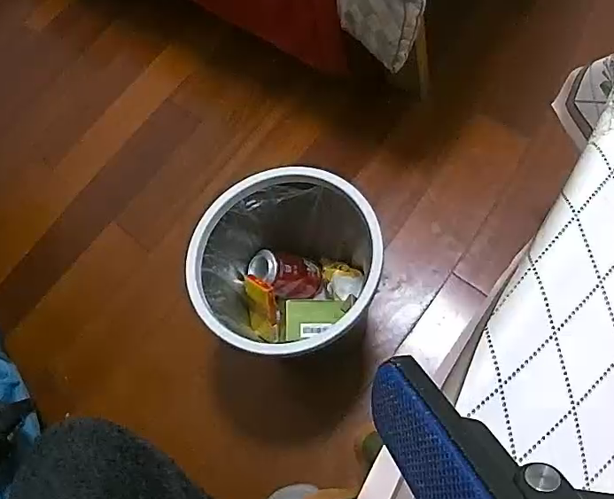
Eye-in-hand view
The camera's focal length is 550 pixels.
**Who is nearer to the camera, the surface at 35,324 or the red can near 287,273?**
red can near 287,273

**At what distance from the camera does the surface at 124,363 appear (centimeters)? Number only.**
93.3

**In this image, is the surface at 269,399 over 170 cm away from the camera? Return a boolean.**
False

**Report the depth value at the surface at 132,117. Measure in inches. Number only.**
46.0

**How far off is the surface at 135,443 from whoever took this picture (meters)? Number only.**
0.466

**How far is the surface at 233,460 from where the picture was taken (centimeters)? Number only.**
83.4

